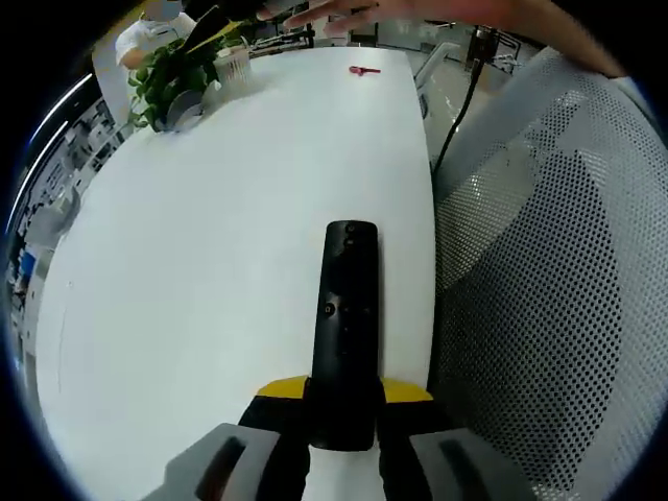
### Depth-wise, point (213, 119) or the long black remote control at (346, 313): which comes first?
the long black remote control at (346, 313)

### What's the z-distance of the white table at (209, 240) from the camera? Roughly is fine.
around 171 mm

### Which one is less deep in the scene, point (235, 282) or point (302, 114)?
point (235, 282)

